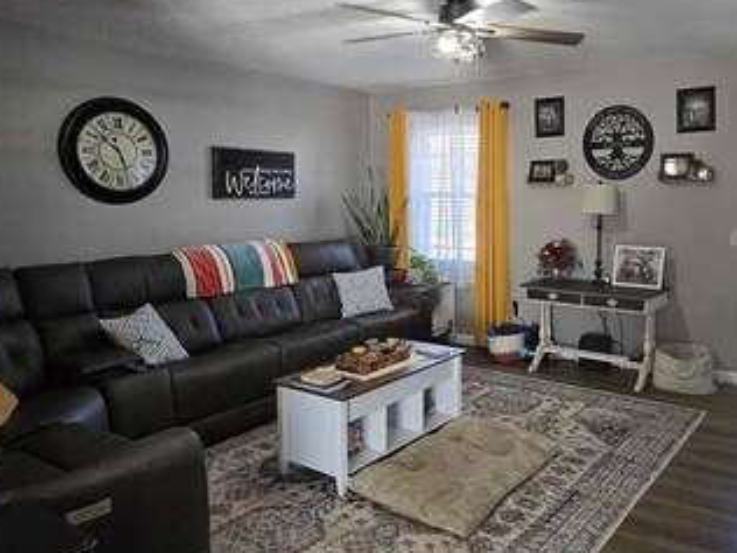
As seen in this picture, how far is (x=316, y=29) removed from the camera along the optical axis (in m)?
3.65

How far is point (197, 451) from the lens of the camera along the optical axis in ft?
7.34

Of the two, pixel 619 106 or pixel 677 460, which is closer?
pixel 677 460

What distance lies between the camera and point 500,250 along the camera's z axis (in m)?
5.12

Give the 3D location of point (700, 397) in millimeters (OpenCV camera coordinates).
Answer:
(2304, 839, 3777)

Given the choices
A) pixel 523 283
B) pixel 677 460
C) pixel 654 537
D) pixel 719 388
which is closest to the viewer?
pixel 654 537

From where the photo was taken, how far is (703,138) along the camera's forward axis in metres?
3.94

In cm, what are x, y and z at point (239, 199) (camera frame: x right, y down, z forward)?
(-96, -64, 507)

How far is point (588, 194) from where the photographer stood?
170 inches

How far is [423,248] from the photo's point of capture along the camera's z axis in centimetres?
572

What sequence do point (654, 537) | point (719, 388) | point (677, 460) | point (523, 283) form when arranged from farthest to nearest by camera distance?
point (523, 283), point (719, 388), point (677, 460), point (654, 537)

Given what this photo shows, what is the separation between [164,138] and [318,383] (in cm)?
243

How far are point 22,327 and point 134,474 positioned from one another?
1852mm

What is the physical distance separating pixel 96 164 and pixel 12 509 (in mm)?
2883

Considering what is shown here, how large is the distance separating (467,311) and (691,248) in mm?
2113

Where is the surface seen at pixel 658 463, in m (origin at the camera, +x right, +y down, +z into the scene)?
(1.53, 0.98, 2.92)

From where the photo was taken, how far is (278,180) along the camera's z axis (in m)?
5.30

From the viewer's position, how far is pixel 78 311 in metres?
3.83

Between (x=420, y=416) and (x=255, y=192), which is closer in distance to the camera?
(x=420, y=416)

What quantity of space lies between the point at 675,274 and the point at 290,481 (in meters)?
3.09

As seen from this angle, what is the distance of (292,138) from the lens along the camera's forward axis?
540cm

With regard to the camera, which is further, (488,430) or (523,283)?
(523,283)

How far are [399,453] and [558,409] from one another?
1170 mm
